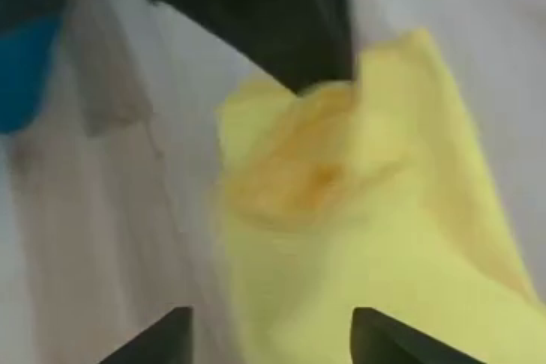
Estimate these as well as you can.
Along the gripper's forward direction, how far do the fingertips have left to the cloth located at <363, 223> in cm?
Approximately 8.9 cm
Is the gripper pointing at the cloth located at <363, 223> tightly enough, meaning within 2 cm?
No
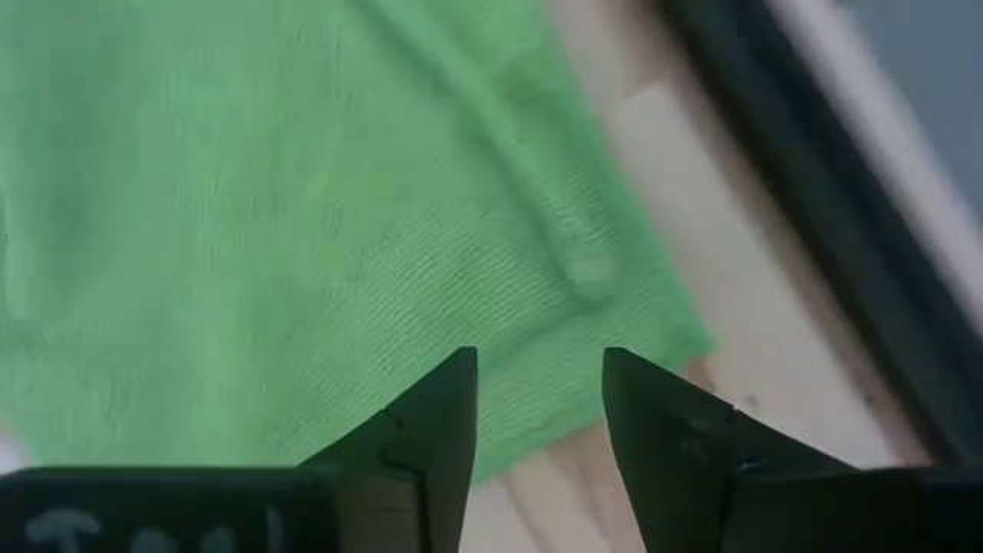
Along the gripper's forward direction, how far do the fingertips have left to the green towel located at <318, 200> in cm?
Approximately 5.9 cm
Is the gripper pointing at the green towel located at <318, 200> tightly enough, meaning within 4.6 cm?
No
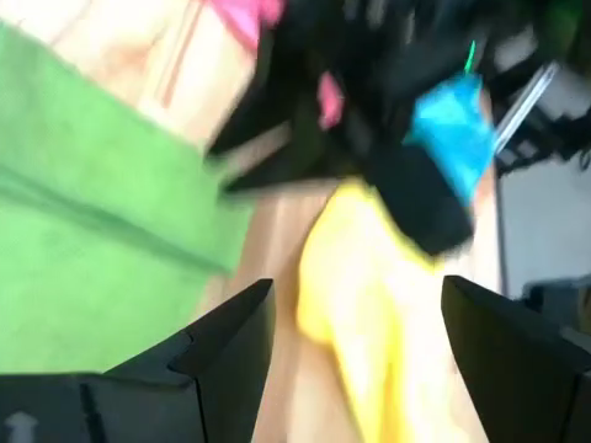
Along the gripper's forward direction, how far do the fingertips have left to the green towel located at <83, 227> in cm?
Approximately 13.7 cm
